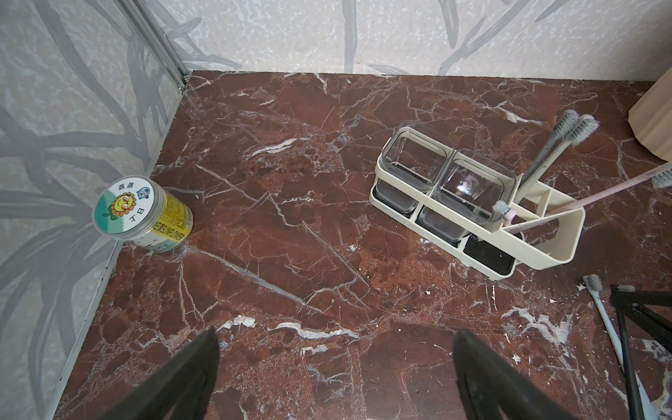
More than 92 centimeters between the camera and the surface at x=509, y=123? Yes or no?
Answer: No.
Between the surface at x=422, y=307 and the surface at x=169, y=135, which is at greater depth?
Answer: surface at x=169, y=135
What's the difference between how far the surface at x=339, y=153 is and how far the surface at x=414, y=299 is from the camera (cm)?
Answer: 9.6
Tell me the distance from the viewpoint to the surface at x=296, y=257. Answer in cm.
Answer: 36.3
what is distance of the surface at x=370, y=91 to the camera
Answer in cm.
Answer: 48.7
